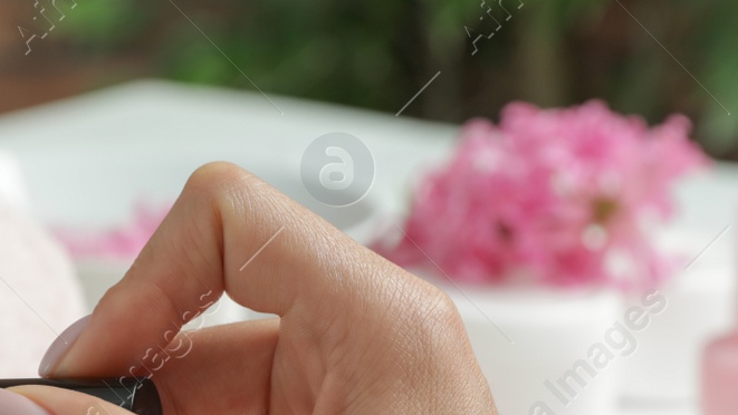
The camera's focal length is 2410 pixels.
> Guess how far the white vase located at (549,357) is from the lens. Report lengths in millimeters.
700 mm
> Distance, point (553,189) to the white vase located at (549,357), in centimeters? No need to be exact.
5 cm
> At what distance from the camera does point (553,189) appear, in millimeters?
717 mm
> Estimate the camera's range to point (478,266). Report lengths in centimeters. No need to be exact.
72 cm
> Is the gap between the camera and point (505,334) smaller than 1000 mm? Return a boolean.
true
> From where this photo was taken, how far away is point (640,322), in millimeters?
749 mm
